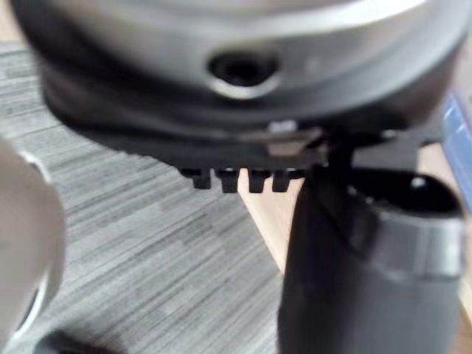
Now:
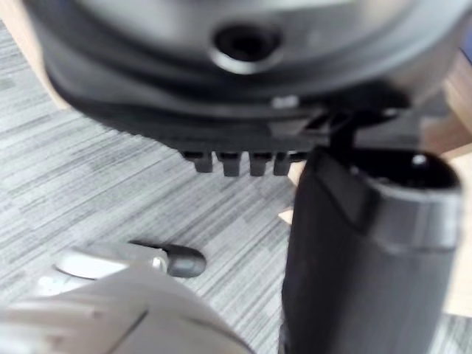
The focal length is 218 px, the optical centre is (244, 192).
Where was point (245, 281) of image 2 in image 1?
[145, 274]
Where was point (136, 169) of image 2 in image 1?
[32, 126]
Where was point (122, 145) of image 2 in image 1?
[22, 96]
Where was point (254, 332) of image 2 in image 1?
[143, 330]
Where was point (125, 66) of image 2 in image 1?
moved
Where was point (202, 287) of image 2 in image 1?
[88, 273]
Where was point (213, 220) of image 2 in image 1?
[120, 201]
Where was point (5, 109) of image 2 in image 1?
out of view
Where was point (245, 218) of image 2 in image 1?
[163, 205]
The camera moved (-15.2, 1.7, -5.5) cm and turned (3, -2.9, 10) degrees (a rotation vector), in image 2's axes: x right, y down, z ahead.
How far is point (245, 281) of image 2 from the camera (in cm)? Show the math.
In image 1: (145, 274)
Lens distortion: small
With the camera's turn undone = (145, 274) rotated by (-3, 2.9, -10) degrees = (172, 301)
Disparity in x = 172 - 245 = -73 px
Pixels from centre = 172 - 244 = -72 px
Depth = (focal length * move right - pixels from centre * move ahead) / disparity = (218 * (-15.2) - (-72) * (-5.5)) / (-73) = (-3313.6 - 396) / (-73) = -3709.6 / (-73) = 50.8 cm
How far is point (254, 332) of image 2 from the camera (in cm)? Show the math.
In image 1: (143, 330)
Lens distortion: small
With the camera's turn undone = (143, 330) rotated by (-3, 2.9, -10) degrees = (179, 359)
Disparity in x = 179 - 254 = -75 px
Pixels from centre = 179 - 244 = -65 px
Depth = (focal length * move right - pixels from centre * move ahead) / disparity = (218 * (-15.2) - (-65) * (-5.5)) / (-75) = (-3313.6 - 357.5) / (-75) = -3671.1 / (-75) = 48.9 cm
